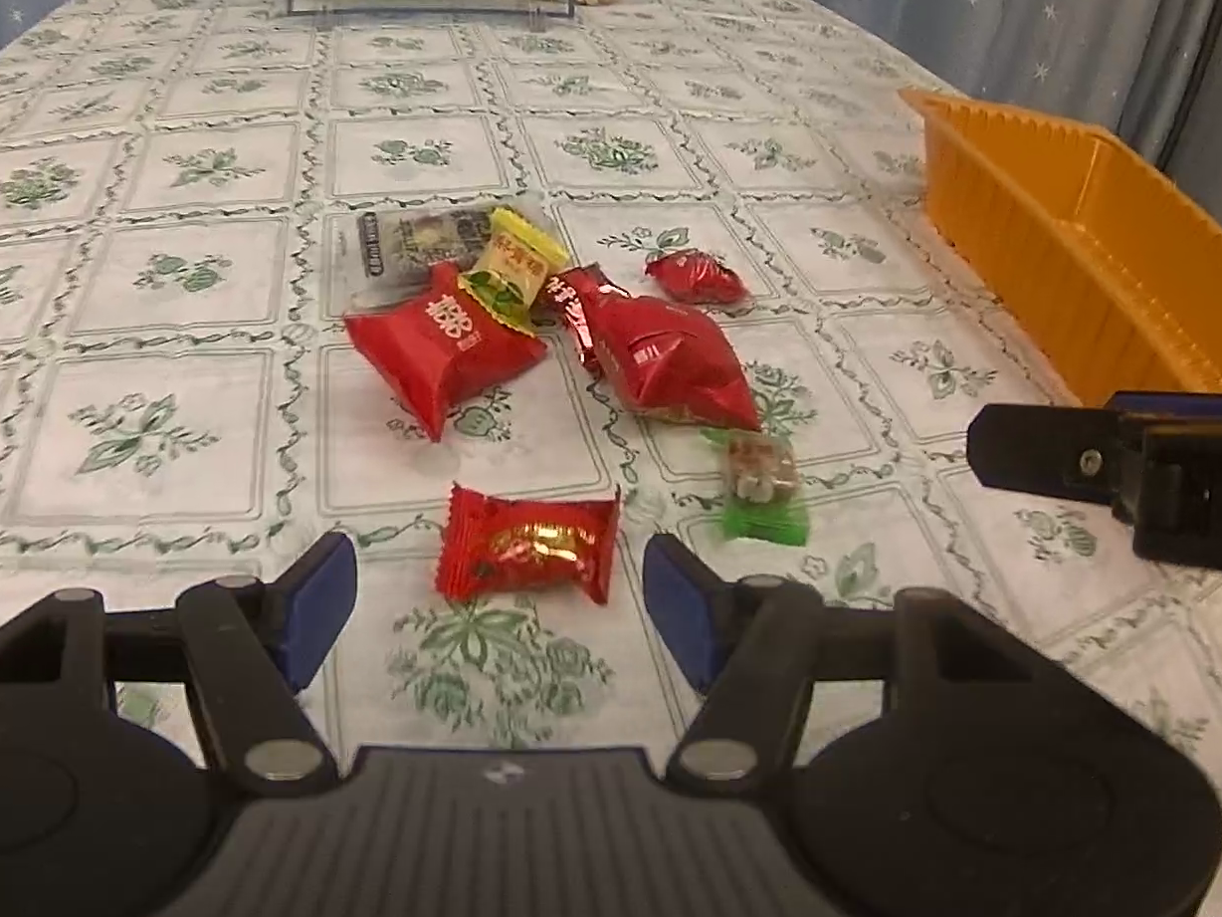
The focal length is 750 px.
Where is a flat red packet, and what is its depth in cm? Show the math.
Pixel: (527, 555)
Opposite edges: (443, 542), (613, 555)
Size in pixels = √((613 − 443)² + (555 − 542)²) = 170 px
True size ≈ 4.4 cm
Distance from the camera = focal length × true size / size in pixels = 750 × 4.4 / 170 = 19.4 cm
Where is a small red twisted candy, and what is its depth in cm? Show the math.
Pixel: (697, 278)
Opposite edges: (644, 267), (749, 288)
Size in pixels = √((749 − 644)² + (288 − 267)²) = 107 px
True size ≈ 4.2 cm
Distance from the camera = focal length × true size / size in pixels = 750 × 4.2 / 107 = 29.4 cm
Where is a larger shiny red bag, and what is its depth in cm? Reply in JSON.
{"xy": [662, 358], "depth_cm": 20.7}
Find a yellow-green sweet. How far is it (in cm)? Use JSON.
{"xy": [511, 269], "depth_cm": 25.0}
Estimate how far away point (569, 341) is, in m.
0.26
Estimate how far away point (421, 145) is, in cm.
36.2
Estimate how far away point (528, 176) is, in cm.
34.7
